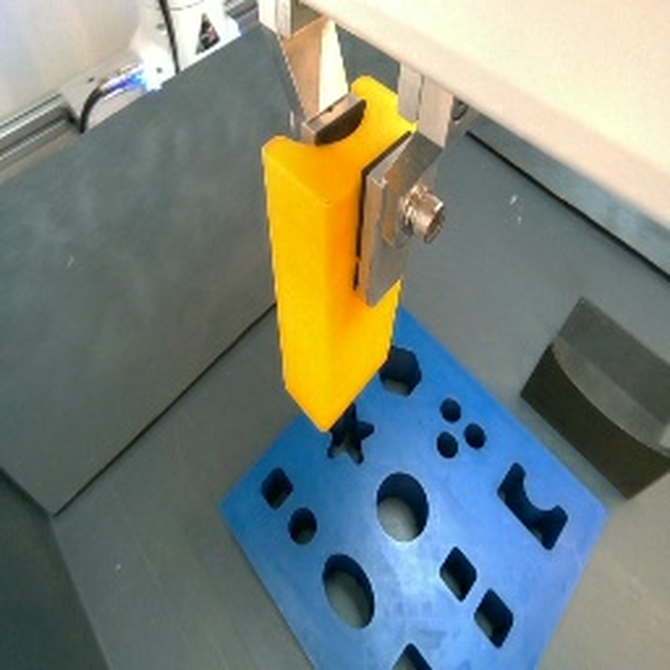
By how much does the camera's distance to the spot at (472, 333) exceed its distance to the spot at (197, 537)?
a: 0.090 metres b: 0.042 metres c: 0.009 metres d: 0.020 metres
a: 0.090 metres
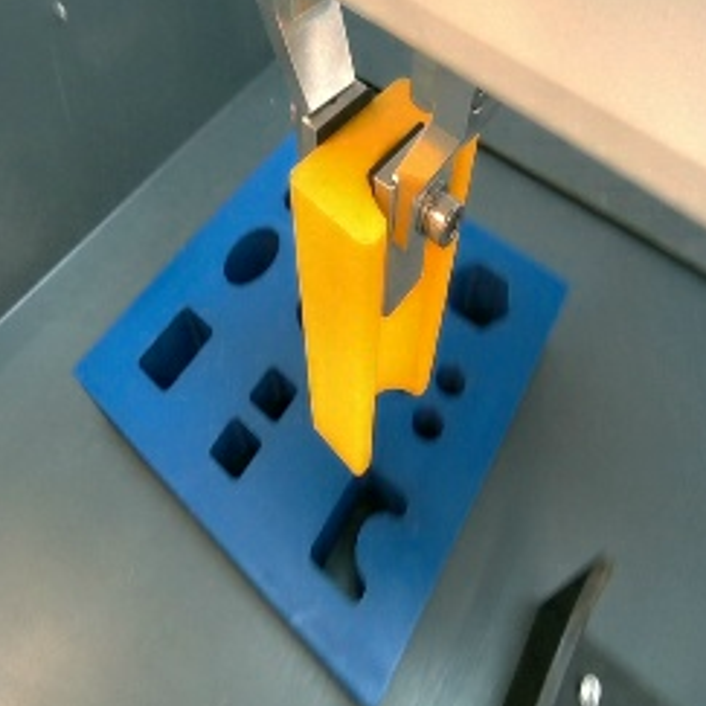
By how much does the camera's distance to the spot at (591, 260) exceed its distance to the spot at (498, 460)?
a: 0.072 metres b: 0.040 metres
a: 0.072 metres
